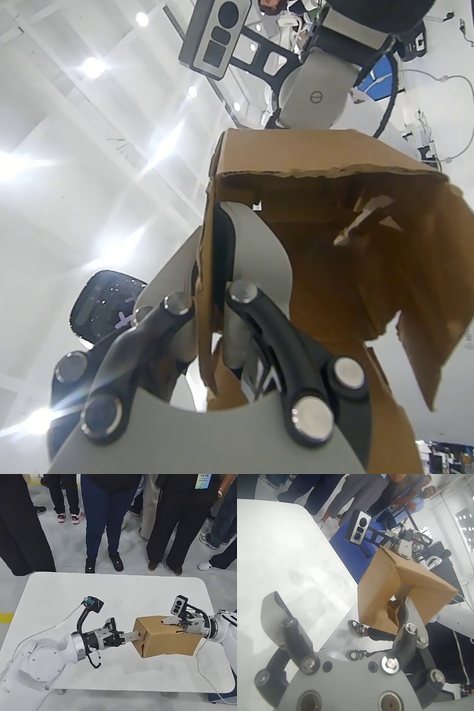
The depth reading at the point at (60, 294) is eleven feet.
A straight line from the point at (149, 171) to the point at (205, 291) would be fourteen feet long.
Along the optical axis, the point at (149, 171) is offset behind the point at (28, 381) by four feet.
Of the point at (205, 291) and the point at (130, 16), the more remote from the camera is the point at (130, 16).
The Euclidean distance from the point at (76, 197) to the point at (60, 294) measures four feet.
